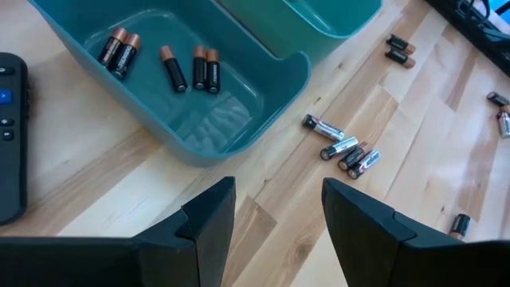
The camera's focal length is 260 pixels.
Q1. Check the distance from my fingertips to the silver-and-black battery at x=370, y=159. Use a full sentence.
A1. Distance from the claw tips to the silver-and-black battery at x=370, y=159 is estimated at 22.9 cm.

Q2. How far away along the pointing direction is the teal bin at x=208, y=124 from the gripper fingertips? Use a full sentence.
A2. The axial distance from the jaws to the teal bin at x=208, y=124 is 15.7 cm.

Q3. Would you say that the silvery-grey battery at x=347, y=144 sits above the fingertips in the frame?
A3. Yes.

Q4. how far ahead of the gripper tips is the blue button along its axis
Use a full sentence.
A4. The gripper's remaining advance to be level with the blue button is 10.0 cm.

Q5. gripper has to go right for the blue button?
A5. no

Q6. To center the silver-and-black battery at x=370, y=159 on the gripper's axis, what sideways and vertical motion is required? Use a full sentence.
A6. The alignment correction needed for the silver-and-black battery at x=370, y=159 in the gripper's frame is 12.3 cm right and 6.2 cm down.

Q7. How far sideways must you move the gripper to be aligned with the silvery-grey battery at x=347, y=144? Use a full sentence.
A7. The lateral move that lines the hand up with the silvery-grey battery at x=347, y=144 is 9.4 cm right.

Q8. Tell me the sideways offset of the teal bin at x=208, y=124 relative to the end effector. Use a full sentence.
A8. To be in line with the teal bin at x=208, y=124, the fingertips should slide 6.0 cm left.

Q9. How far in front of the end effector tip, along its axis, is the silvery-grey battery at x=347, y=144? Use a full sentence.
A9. Depth-wise, along the approach, the silvery-grey battery at x=347, y=144 lies in front of the fingers by 18.5 cm.

